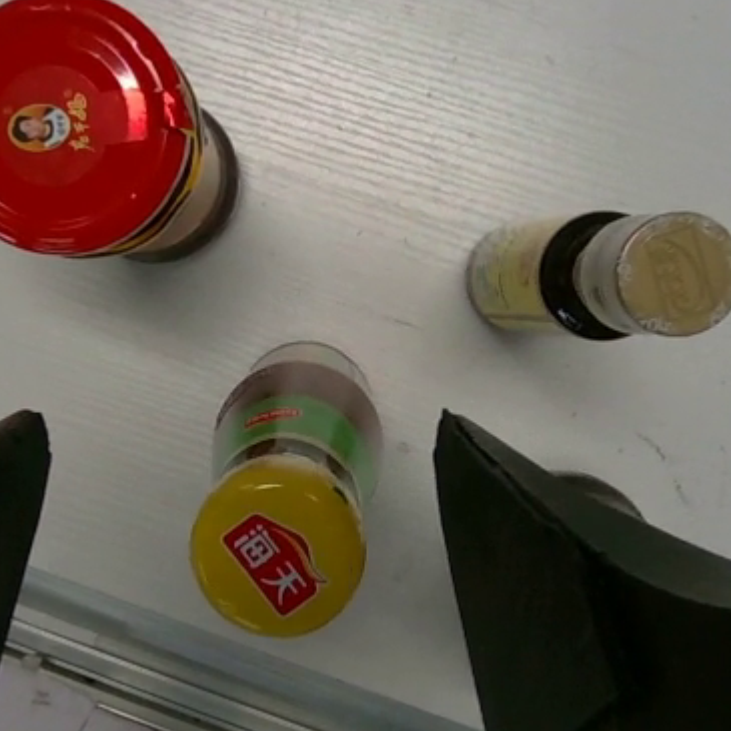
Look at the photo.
The sideways correction needed to align the end effector with the tan-capped bottle @ 631,271 is 8 cm right.
To be level with the tan-capped bottle @ 631,271, the gripper must still advance 4 cm.
